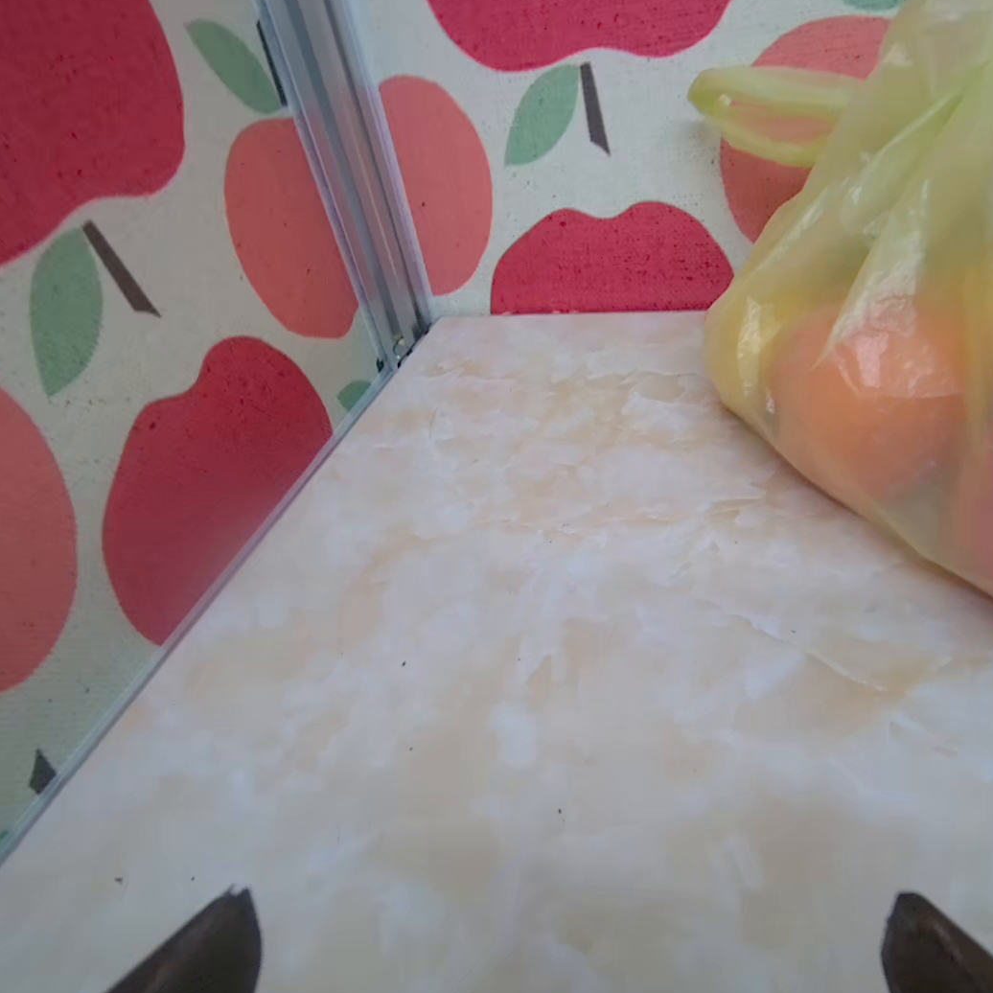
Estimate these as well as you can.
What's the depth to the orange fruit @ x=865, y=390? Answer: 21.6 cm from the camera.
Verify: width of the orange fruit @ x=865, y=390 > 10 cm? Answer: nope
